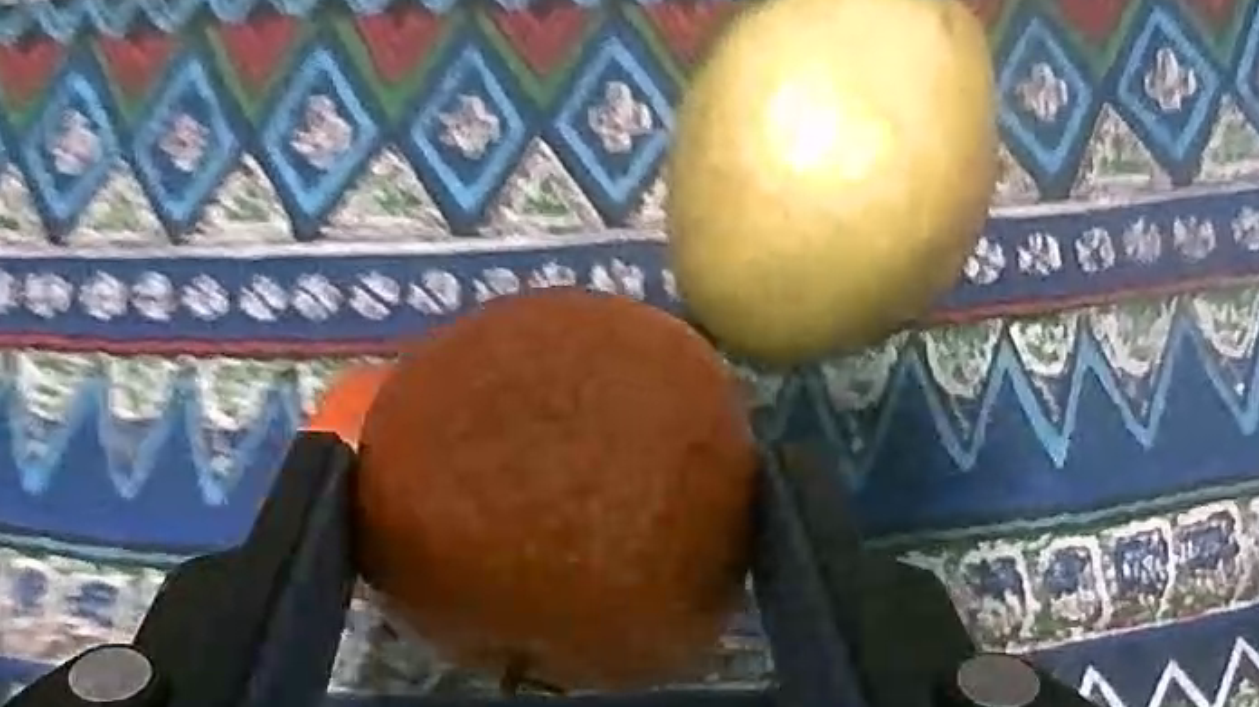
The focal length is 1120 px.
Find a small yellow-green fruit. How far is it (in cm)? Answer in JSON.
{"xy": [836, 160], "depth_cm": 19.9}
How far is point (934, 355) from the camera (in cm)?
24.1
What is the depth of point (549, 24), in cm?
27.5
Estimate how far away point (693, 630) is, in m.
0.105
